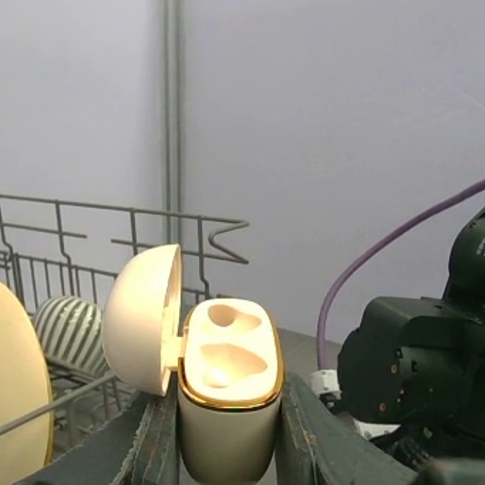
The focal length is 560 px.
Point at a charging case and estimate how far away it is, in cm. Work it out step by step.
Position in the image: (222, 354)
Edge pixels: (130, 262), (272, 452)
Size in the image = sqrt((272 - 130)^2 + (452 - 262)^2) = 237 px
Real size: about 5.2 cm
Distance = focal length * real size / size in the image = 560 * 5.2 / 237 = 12.3 cm
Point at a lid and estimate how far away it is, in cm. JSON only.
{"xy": [141, 340], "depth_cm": 11.2}
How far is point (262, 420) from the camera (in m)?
0.117
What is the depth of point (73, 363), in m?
0.581
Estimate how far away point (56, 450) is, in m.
0.566
